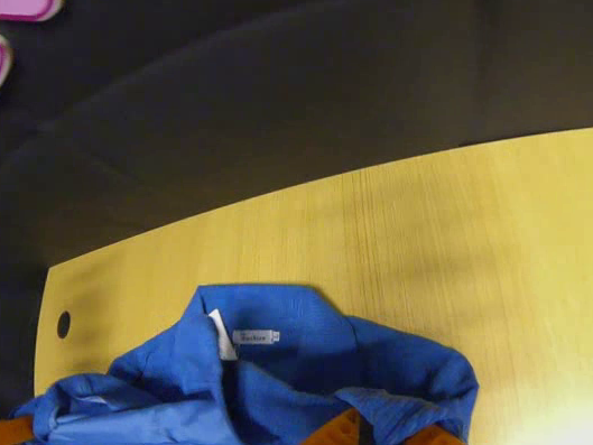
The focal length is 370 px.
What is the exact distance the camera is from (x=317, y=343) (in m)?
0.283

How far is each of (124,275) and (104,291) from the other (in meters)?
0.057

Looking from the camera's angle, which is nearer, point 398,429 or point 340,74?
point 398,429

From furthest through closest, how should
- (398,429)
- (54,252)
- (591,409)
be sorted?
(54,252)
(591,409)
(398,429)

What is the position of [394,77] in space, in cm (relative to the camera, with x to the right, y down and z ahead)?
(6.6, -12.3, 24.0)

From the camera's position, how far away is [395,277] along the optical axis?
0.987 feet

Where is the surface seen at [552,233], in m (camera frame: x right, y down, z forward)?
(0.218, 0.005, 0.253)

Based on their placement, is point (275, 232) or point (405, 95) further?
point (275, 232)

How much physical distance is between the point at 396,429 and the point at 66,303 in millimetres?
658

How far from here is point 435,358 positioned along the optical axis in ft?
0.749

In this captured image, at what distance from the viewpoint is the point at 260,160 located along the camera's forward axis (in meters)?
0.348

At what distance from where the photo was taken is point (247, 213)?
0.425 meters

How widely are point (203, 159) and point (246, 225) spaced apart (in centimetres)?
11.1

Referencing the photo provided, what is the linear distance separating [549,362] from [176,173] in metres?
0.391

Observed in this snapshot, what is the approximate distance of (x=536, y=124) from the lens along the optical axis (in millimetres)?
291

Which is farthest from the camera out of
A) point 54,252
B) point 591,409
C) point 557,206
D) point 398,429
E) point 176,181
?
point 54,252

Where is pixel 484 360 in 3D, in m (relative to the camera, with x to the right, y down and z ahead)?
(0.141, 0.118, 0.227)

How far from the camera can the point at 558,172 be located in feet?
0.914

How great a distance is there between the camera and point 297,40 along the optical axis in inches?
8.03

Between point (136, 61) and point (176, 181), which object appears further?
point (176, 181)

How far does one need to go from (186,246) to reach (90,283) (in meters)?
0.243

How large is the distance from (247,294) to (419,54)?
0.276 metres

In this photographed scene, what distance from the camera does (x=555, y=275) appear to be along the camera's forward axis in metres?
0.234
